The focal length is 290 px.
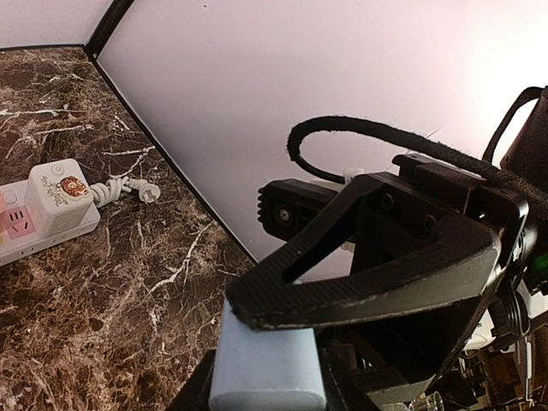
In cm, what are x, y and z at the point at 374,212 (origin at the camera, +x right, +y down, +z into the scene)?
(4.0, 0.2, 10.5)

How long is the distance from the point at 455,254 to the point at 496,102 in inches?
18.33

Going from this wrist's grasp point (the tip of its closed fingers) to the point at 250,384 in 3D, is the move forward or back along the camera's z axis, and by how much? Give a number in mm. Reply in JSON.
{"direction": "back", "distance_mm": 36}

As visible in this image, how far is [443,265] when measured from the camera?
69 mm

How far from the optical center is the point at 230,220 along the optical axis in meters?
0.599

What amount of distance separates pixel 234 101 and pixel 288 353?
497 millimetres

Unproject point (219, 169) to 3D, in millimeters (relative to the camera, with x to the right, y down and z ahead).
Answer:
(-91, -71, 564)

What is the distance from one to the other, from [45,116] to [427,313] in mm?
500

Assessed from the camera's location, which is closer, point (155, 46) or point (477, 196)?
point (477, 196)

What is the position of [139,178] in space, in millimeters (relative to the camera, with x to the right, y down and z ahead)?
(-202, -44, 435)

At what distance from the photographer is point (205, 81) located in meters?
0.505

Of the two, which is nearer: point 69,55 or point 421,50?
point 421,50

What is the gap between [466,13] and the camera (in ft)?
1.042

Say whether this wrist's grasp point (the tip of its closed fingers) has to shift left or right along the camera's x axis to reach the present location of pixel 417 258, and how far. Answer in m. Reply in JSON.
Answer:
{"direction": "right", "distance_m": 0.040}

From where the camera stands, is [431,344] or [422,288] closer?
[422,288]

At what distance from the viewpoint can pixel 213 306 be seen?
41.4 centimetres

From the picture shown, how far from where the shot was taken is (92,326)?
0.266 m

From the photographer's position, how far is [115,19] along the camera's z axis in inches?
19.48

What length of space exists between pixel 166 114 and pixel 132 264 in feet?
1.093

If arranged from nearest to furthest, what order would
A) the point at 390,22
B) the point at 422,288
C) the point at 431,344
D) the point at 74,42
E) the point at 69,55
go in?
the point at 422,288 → the point at 431,344 → the point at 390,22 → the point at 69,55 → the point at 74,42

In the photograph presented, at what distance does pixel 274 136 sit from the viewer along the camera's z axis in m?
0.505

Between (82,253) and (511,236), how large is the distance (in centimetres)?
38.4

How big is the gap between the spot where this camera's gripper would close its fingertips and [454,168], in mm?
103

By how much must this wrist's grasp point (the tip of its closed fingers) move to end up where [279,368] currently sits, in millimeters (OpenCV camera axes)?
(0, -17, -32)

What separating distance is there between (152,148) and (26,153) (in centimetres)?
23.5

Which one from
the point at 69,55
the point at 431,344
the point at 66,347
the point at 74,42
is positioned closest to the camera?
the point at 431,344

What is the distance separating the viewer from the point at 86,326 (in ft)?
0.851
